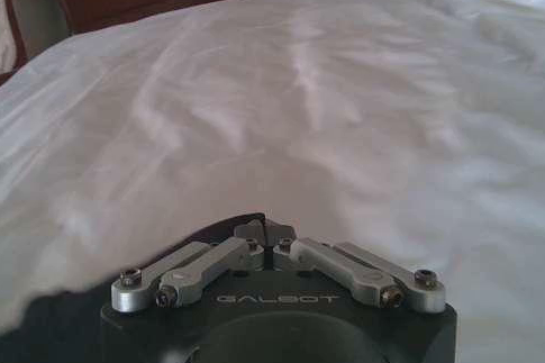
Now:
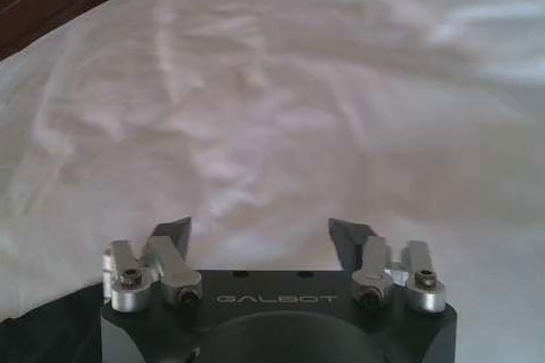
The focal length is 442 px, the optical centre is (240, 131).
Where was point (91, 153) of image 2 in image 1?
[202, 155]
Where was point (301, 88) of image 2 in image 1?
[514, 166]
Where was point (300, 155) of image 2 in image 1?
[520, 263]
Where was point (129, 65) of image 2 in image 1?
[258, 70]
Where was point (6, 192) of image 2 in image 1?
[92, 166]
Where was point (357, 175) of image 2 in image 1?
out of view
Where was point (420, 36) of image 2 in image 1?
out of view
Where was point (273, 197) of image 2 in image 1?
[476, 311]
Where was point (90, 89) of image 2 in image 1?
[207, 82]
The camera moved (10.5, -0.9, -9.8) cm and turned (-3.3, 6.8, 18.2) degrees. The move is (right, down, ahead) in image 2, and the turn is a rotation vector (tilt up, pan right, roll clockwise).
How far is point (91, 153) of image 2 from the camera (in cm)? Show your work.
In image 1: (202, 155)
Lens distortion: small
With the camera's turn undone = (202, 155) rotated by (3.3, -6.8, -18.2) degrees = (155, 149)
Disparity in x = 155 − 91 = 64 px
Pixels from centre = 155 − 240 = -85 px
Depth = (focal length × move right − pixels from centre × move ahead) / disparity = (442 × 10.5 − (-85) × (-9.8)) / 64 = (4641 − 833) / 64 = 3808 / 64 = 59.5 cm
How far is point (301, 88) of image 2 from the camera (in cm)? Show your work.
In image 1: (514, 166)
Lens distortion: small
With the camera's turn undone = (514, 166) rotated by (3.3, -6.8, -18.2) degrees = (441, 65)
Disparity in x = 441 − 301 = 140 px
Pixels from centre = 441 − 240 = 201 px
Depth = (focal length × move right − pixels from centre × move ahead) / disparity = (442 × 10.5 − 201 × (-9.8)) / 140 = (4641 − (-1969.8)) / 140 = 6610.8 / 140 = 47.2 cm
